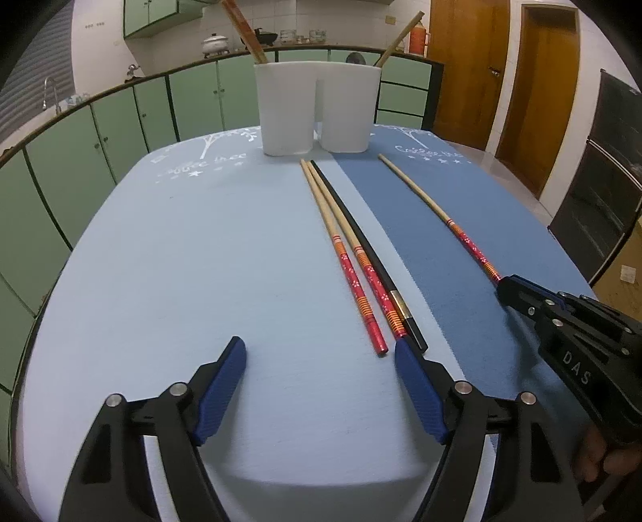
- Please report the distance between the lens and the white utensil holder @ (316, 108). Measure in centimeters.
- It's roughly 25.1 centimeters from the lens.
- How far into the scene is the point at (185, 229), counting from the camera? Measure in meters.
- 0.186 meters from the camera.
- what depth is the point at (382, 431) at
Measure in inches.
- Roughly 3.7 inches from the viewpoint.
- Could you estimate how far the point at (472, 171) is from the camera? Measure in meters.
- 0.298 meters, roughly.
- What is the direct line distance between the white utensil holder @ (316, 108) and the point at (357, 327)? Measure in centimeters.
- Estimated: 26.1 centimeters.
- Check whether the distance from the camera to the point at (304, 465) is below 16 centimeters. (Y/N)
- Y
